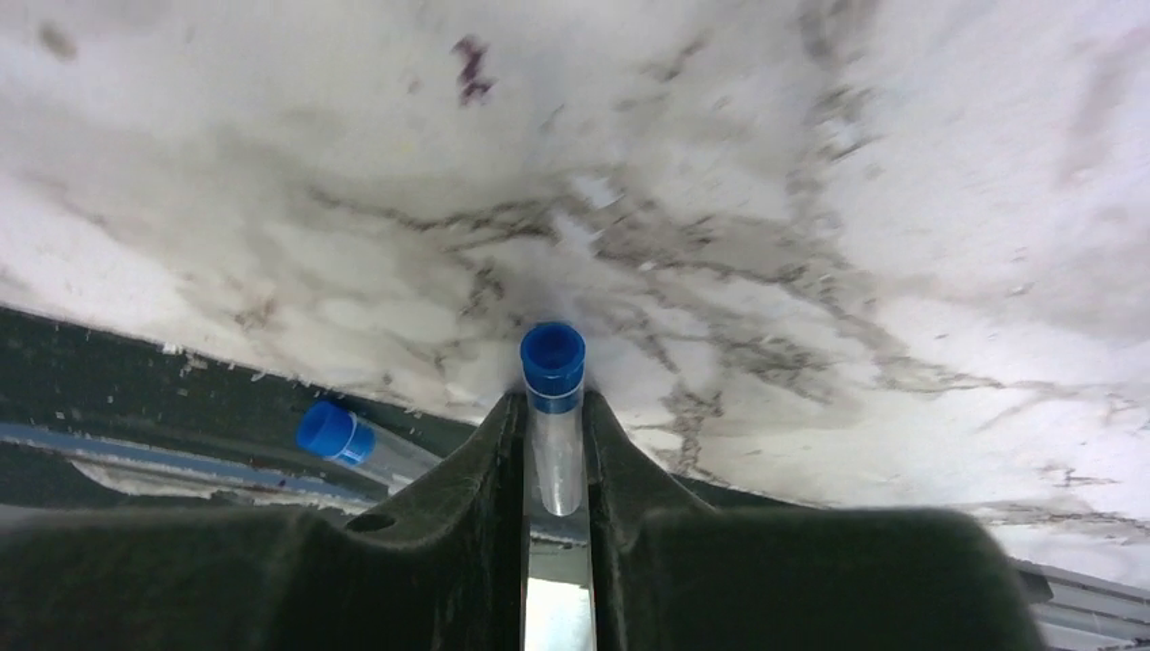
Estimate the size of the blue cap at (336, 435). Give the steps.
Physical size ~ 1.9 cm
Opposite edges: (304, 419), (370, 452)
Apparent size = sqrt((370 - 304)**2 + (452 - 419)**2) = 74 px
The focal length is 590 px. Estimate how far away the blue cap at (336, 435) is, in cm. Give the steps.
Depth = focal length * physical size / apparent size = 590 * 1.9 / 74 = 15.1 cm
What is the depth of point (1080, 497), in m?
0.204
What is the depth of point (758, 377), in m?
0.141
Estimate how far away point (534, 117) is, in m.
0.085
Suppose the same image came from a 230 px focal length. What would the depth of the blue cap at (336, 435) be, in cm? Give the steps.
Depth = focal length * physical size / apparent size = 230 * 1.9 / 74 = 5.9 cm
